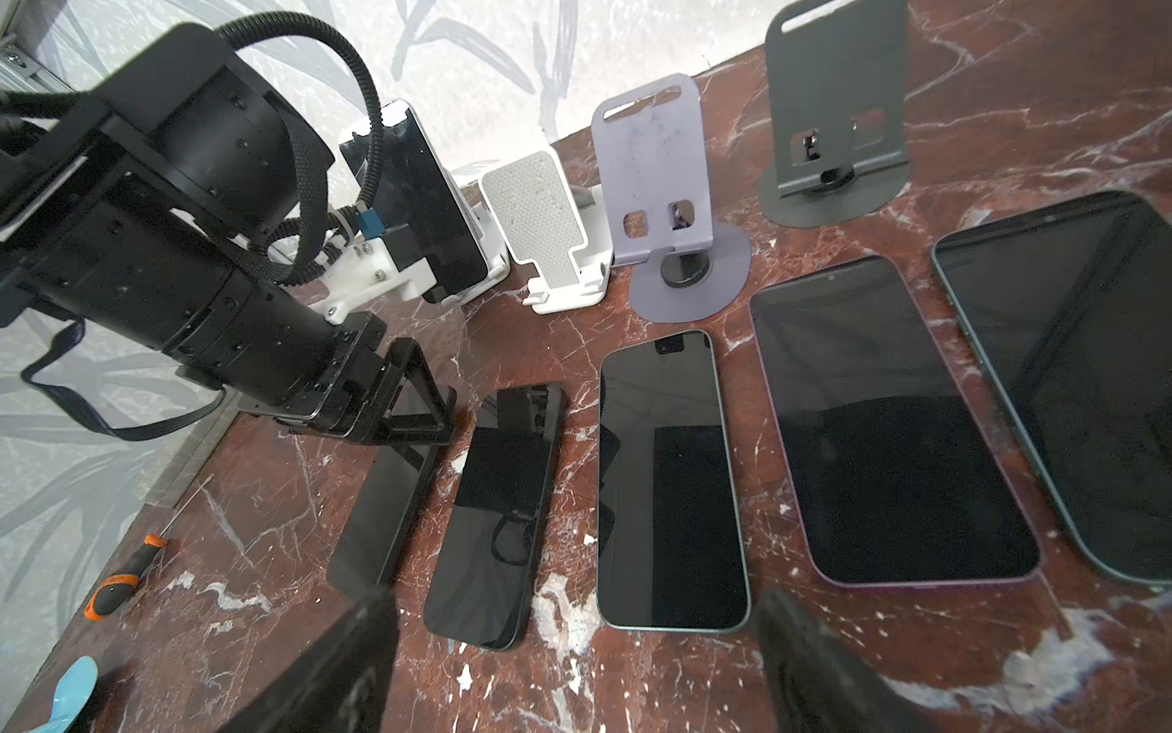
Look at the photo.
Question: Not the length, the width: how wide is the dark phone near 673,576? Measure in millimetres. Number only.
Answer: 70

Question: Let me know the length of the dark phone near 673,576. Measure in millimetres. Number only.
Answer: 147

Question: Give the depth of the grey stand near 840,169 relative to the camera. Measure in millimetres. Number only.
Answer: 231

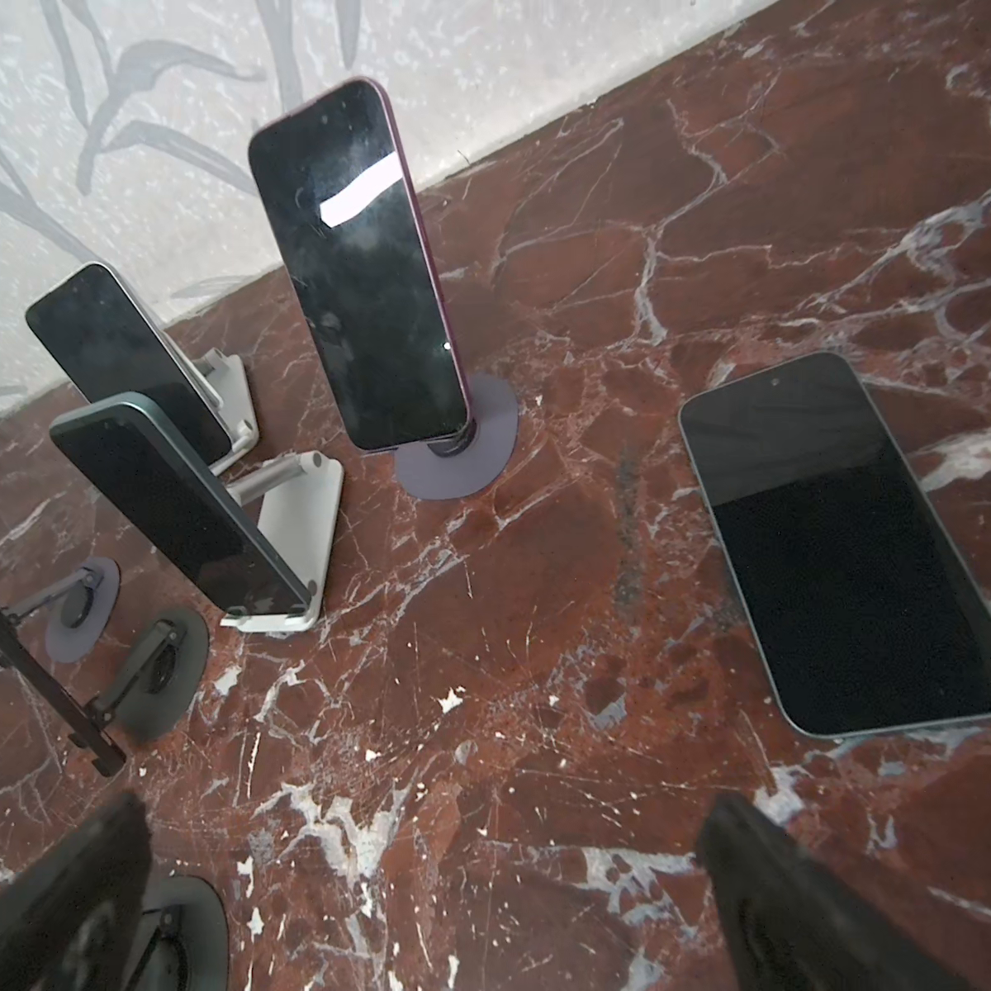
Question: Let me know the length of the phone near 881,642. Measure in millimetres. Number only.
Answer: 145

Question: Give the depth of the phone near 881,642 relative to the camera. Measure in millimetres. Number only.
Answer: 203

